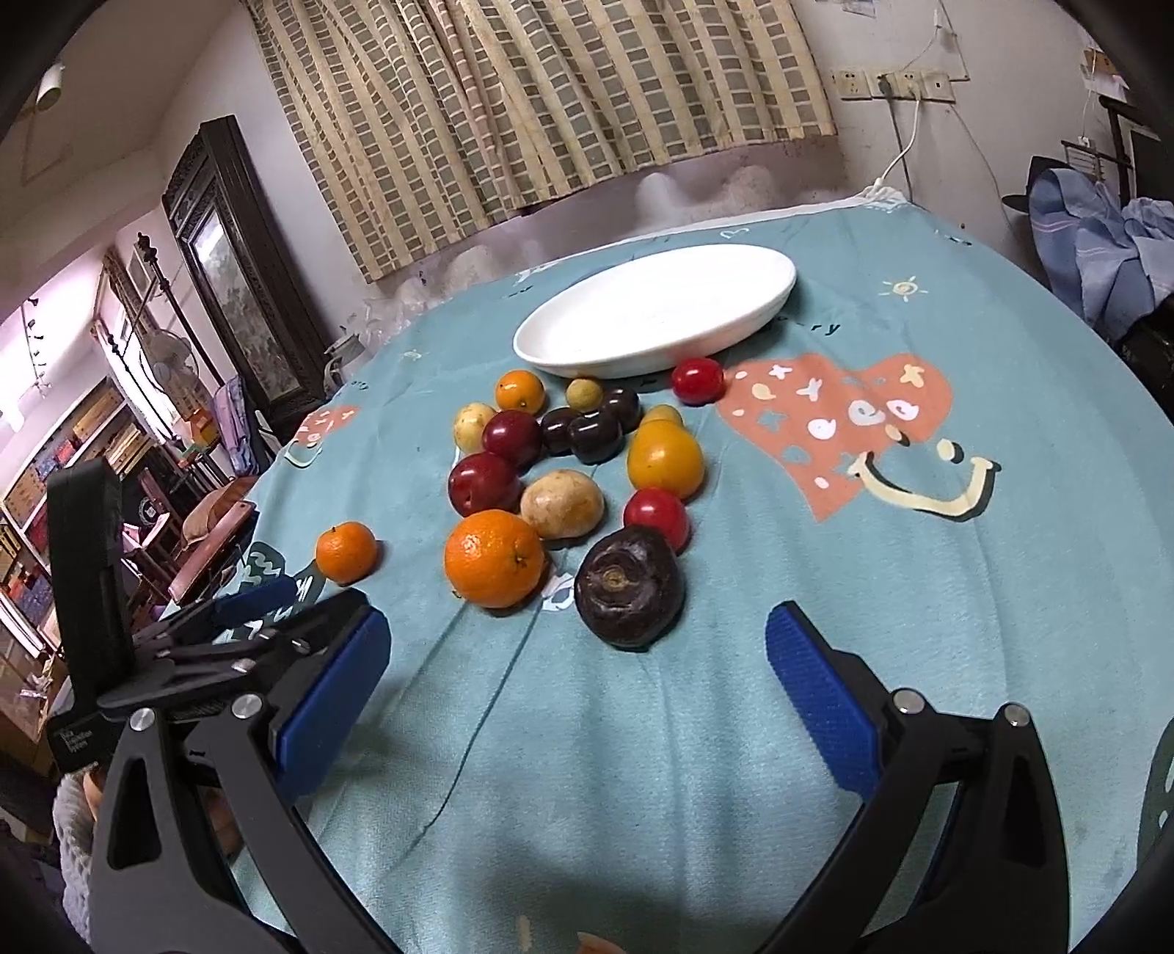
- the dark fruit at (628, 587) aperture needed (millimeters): 44
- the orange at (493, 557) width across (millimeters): 46
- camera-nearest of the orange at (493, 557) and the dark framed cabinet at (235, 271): orange
